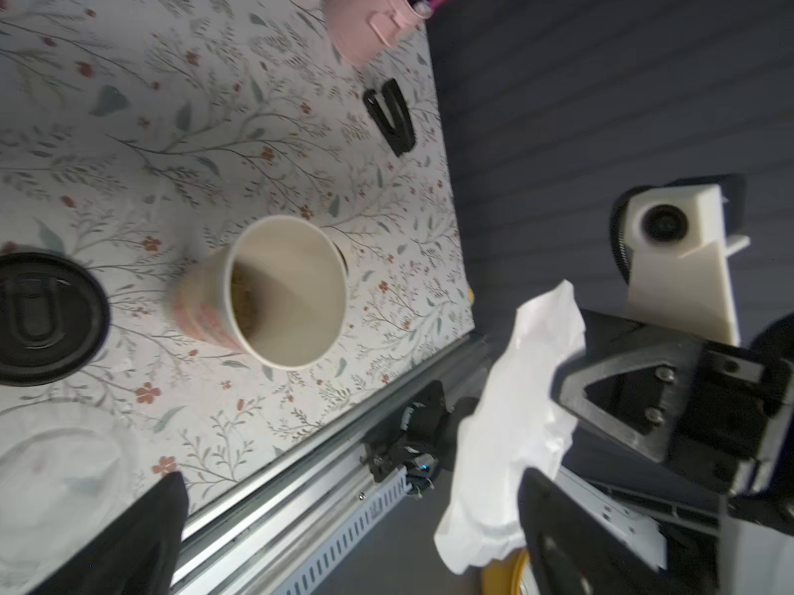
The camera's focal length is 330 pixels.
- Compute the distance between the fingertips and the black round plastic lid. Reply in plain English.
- Measured from the fingertips, the black round plastic lid is 26.0cm away.
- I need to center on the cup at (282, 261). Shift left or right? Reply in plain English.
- Aligning the TCP with the cup at (282, 261) requires a shift to the left.
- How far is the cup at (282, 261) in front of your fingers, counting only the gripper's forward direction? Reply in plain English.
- Looking down the gripper's axis, the fingertips are behind the cup at (282, 261) by 17.3cm.
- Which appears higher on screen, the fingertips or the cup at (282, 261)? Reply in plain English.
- In the image, the cup at (282, 261) appears higher than the fingertips.
